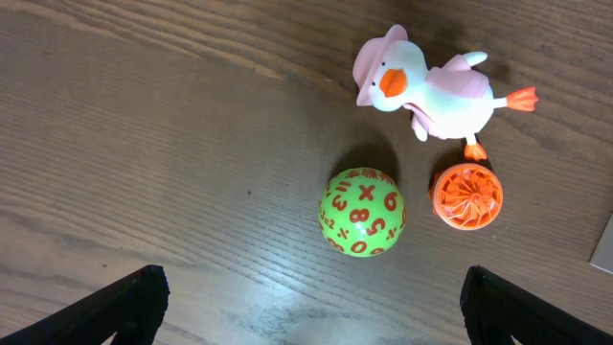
> Does the width of the green ball exceed 45 mm? Return a boolean.
true
> Width of the orange ribbed wheel greater than 90 mm? Return a boolean.
false
> Estimate depth: the orange ribbed wheel. Use mm.
237 mm
> Depth reading at the green ball? Use mm.
206 mm
> How distant is the orange ribbed wheel at (466, 190) from the green ball at (362, 209)? Use mm.
92 mm
